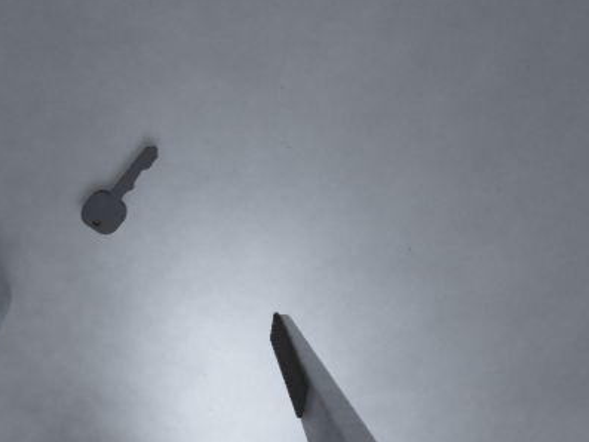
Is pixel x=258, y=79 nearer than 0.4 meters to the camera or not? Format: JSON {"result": true}
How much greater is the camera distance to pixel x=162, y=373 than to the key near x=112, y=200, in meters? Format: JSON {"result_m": 0.058}
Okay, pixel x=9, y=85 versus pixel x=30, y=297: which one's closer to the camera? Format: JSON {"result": "pixel x=9, y=85"}
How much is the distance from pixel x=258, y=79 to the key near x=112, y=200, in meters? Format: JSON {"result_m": 0.089}
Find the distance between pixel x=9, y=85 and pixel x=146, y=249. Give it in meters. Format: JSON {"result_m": 0.104}
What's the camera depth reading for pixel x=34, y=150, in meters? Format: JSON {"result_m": 0.176}
